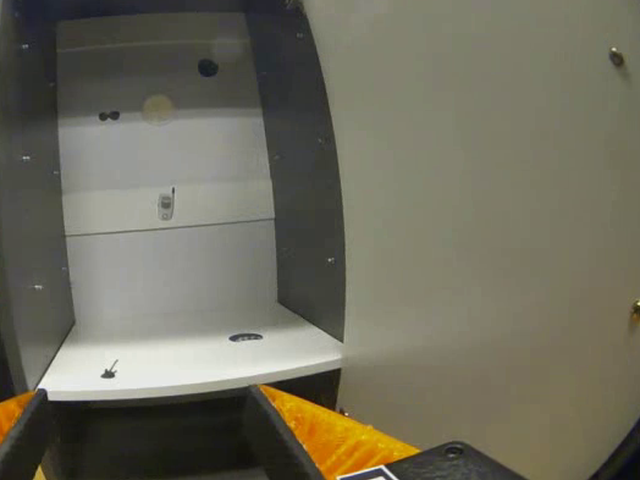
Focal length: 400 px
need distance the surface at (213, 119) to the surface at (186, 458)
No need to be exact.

0.58 metres

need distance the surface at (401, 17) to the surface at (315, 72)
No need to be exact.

0.17 metres

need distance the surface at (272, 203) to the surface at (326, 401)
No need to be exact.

0.35 metres

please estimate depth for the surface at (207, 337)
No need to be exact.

0.47 metres

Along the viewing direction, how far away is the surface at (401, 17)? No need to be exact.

0.26 metres

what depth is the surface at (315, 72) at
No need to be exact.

0.41 metres

